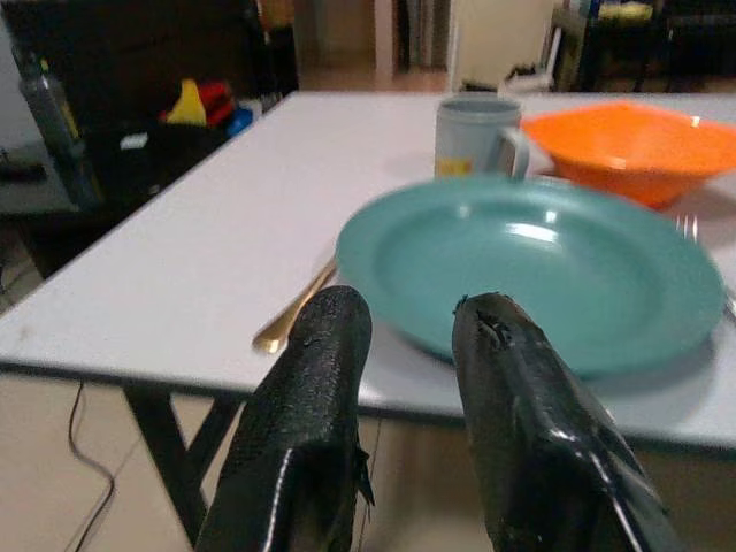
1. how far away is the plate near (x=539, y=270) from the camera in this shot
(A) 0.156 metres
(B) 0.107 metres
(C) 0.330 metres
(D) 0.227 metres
C
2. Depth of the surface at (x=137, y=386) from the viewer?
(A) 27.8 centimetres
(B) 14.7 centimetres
A
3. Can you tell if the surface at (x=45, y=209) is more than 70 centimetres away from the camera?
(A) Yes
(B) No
A
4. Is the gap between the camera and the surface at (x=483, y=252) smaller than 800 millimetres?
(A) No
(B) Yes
B
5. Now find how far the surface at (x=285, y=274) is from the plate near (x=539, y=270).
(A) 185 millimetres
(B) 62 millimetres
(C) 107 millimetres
A
